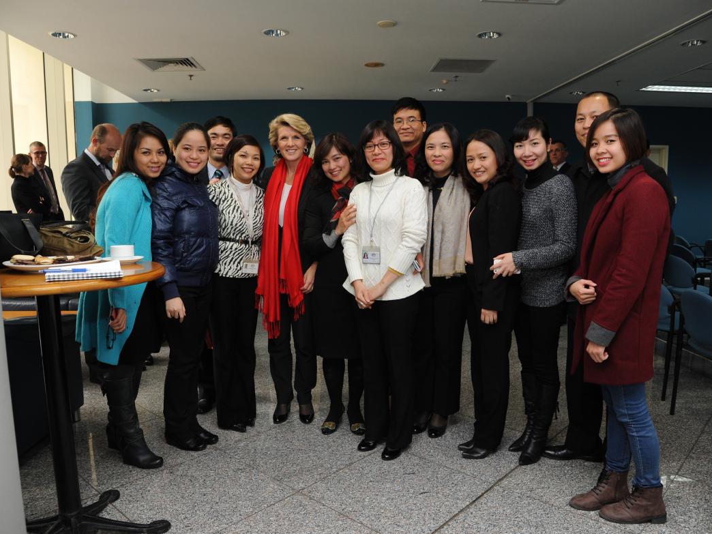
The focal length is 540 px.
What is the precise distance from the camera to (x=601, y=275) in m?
2.05

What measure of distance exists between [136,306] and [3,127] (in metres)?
6.45

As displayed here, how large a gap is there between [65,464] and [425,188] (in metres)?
1.94

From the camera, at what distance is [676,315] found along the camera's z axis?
13.4 ft

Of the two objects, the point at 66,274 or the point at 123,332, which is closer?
the point at 66,274

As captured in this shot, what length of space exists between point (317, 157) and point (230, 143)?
0.46m

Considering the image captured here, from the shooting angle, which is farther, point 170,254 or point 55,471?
point 170,254

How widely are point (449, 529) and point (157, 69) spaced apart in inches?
275

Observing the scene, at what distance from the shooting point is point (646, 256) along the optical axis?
74.4 inches

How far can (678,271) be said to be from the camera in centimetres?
479

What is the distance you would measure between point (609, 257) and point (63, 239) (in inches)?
79.5

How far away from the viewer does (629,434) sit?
2.06 m

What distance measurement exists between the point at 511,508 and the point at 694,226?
32.9 ft

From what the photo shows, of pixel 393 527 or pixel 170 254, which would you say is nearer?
pixel 393 527

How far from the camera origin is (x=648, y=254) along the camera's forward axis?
189 centimetres

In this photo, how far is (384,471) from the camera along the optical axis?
2506 millimetres

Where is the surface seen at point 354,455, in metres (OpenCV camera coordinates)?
(-0.01, 0.94, 2.68)

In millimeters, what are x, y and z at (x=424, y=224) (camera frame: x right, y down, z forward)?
(323, -199, 2527)

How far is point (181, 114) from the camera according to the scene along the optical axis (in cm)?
932

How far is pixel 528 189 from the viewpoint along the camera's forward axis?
98.2 inches

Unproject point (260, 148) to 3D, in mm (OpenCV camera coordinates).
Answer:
(-516, -644, 2909)

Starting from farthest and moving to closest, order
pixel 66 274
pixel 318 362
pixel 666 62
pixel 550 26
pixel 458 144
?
pixel 666 62 → pixel 550 26 → pixel 318 362 → pixel 458 144 → pixel 66 274

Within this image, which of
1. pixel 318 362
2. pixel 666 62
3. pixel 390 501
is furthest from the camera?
pixel 666 62
